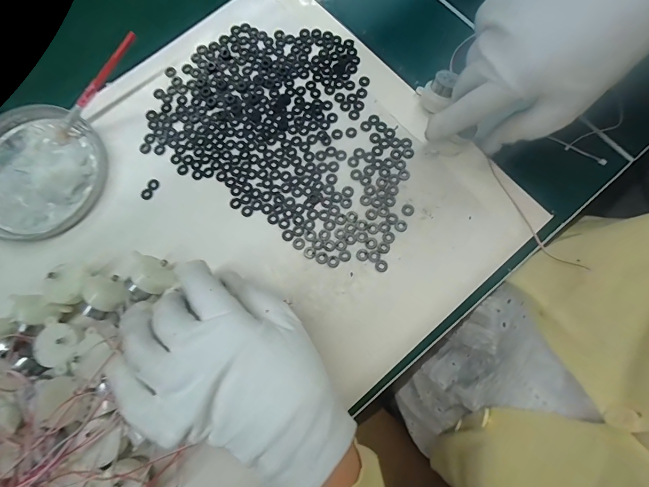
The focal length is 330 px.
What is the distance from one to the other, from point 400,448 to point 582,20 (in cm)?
43.3

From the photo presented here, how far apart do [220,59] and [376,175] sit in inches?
7.87

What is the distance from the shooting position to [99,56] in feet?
2.763

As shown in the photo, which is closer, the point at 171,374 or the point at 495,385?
the point at 171,374

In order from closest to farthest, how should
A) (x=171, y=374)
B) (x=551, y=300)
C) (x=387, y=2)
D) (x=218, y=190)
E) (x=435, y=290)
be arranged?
(x=171, y=374)
(x=551, y=300)
(x=435, y=290)
(x=218, y=190)
(x=387, y=2)

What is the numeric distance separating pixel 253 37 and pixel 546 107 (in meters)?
0.279

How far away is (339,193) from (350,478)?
0.212 meters

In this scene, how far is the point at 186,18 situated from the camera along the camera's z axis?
0.887 metres

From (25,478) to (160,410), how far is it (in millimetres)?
115

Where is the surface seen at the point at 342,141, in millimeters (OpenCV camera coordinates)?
(17, -97, 308)

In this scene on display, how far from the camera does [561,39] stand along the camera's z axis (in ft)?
0.650

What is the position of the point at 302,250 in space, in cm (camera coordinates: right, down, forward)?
(-1.9, 0.6, 28.7)

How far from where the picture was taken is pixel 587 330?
0.189 m

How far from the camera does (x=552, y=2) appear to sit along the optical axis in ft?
0.650

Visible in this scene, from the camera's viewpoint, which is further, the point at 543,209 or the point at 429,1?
the point at 429,1

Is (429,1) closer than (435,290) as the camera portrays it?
No

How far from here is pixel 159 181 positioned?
306 millimetres

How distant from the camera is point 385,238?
28.6cm

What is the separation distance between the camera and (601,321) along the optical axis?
186 mm

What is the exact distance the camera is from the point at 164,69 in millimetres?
332

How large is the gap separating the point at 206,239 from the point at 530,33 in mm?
280

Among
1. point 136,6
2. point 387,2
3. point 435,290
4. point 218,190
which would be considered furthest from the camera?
point 136,6

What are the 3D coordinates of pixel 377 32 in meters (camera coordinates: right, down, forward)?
(0.054, -0.218, 0.337)
